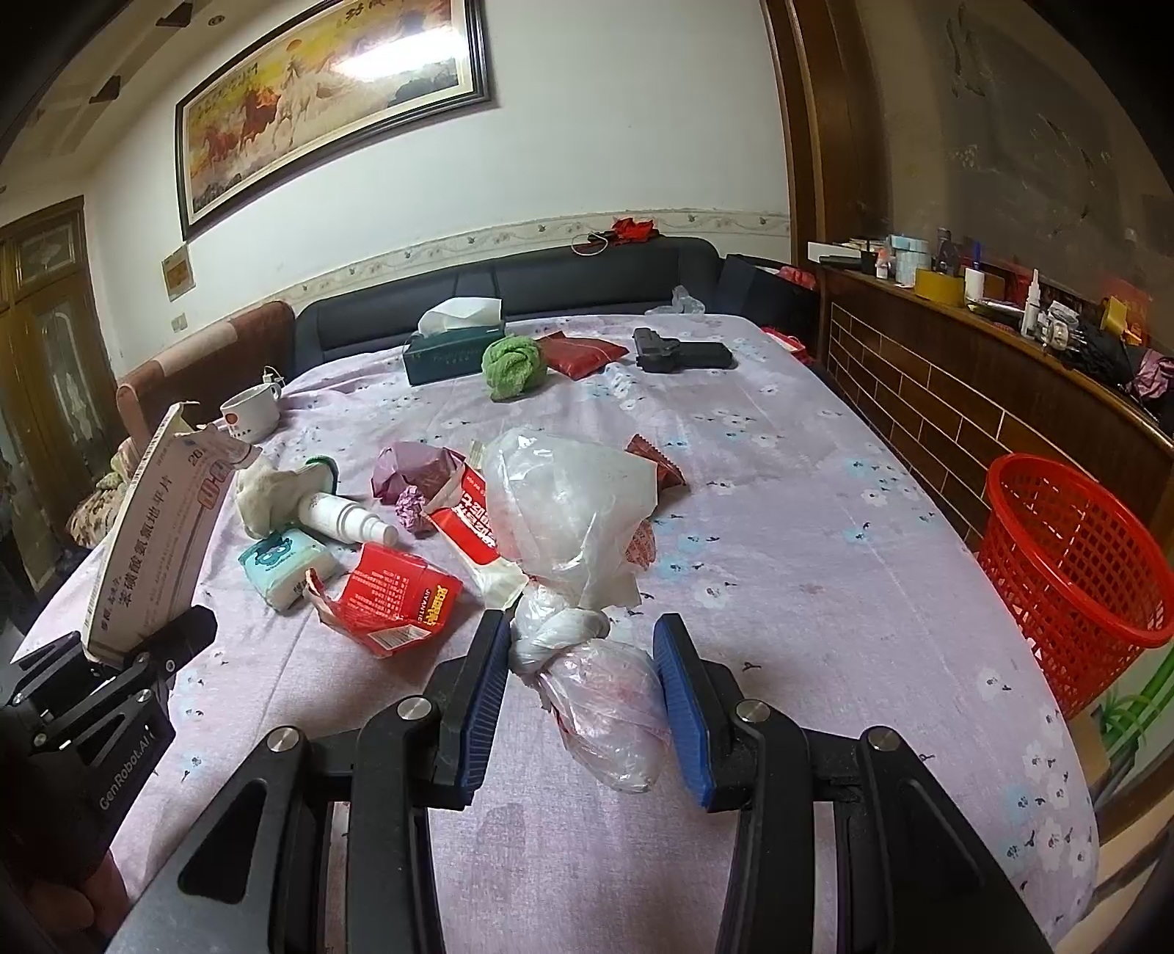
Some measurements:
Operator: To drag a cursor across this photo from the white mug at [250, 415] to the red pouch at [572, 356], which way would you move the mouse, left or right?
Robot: Right
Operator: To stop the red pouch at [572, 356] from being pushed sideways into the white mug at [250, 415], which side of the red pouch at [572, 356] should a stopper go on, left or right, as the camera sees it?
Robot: Left
